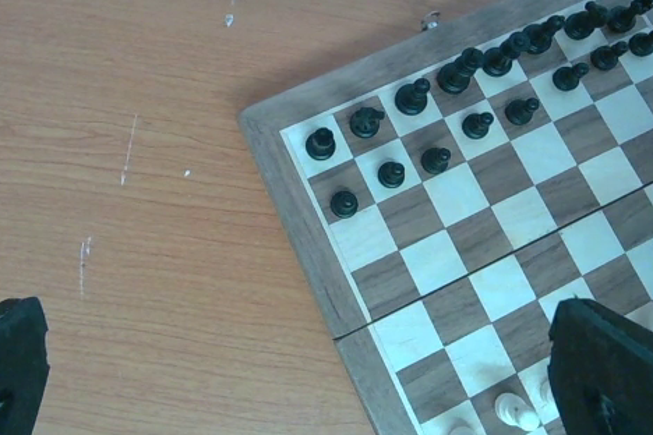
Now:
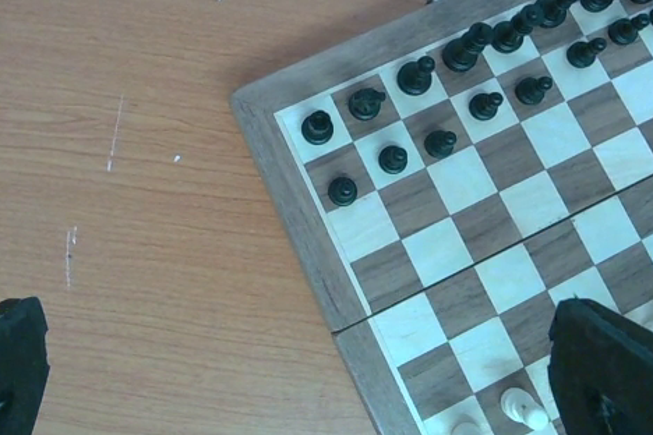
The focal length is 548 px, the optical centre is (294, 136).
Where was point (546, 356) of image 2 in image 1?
[538, 361]
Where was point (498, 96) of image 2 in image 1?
[489, 116]
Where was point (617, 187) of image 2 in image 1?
[601, 202]
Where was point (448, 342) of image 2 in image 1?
[444, 348]
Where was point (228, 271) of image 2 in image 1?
[234, 280]
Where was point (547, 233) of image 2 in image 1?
[537, 245]
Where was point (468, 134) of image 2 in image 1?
[461, 151]
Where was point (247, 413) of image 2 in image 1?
[252, 418]
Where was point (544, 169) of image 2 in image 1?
[533, 185]
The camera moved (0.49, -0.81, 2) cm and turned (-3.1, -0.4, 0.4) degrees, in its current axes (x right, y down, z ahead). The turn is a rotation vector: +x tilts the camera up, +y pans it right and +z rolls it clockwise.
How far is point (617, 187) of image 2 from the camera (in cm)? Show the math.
In image 1: (601, 202)
Lens distortion: small
Without the rotation = (601, 202) rotated by (3.1, 0.4, -0.4) degrees = (605, 170)
Disparity in y = 170 − 187 = -17 px
Pixels from centre = 170 − 136 = 34 px
Depth = (focal length × move down − pixels from centre × move ahead) / disparity = (548 × (-0.81) − 34 × 2) / (-17) = (-443.88 − 68) / (-17) = -511.88 / (-17) = 30.1 cm
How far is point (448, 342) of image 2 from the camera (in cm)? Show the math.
In image 1: (444, 348)
Lens distortion: small
Without the rotation = (444, 348) rotated by (3.1, 0.4, -0.4) degrees = (447, 314)
Disparity in y = 314 − 342 = -28 px
Pixels from centre = 314 − 136 = 178 px
Depth = (focal length × move down − pixels from centre × move ahead) / disparity = (548 × (-0.81) − 178 × 2) / (-28) = (-443.88 − 356) / (-28) = -799.88 / (-28) = 28.6 cm
